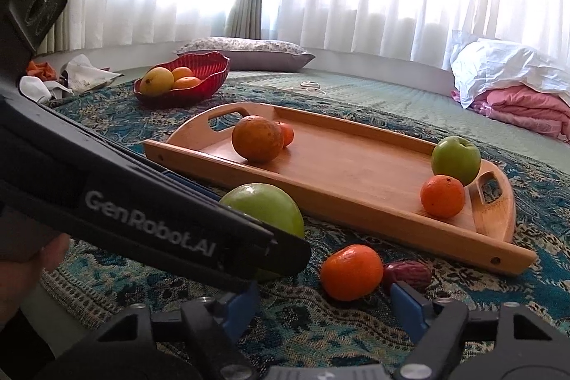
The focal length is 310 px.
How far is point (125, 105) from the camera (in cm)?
50.2
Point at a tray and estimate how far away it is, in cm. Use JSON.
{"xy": [350, 174], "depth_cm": 31.6}
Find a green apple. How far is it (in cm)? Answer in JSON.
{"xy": [455, 157], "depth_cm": 30.7}
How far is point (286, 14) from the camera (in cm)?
162.0
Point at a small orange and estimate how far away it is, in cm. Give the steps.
Position in the image: (350, 275)
Edge pixels: (323, 287), (380, 259)
Apparent size = √((380 − 323)² + (287 − 259)²) = 64 px
True size ≈ 3.5 cm
Distance from the camera = focal length × true size ÷ apparent size = 310 × 3.5 ÷ 64 = 17.0 cm
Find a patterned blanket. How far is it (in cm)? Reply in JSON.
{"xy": [563, 223], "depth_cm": 30.5}
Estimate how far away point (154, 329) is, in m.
0.076
